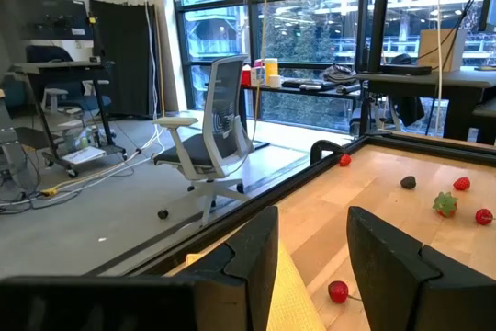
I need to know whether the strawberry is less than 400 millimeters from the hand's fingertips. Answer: Yes
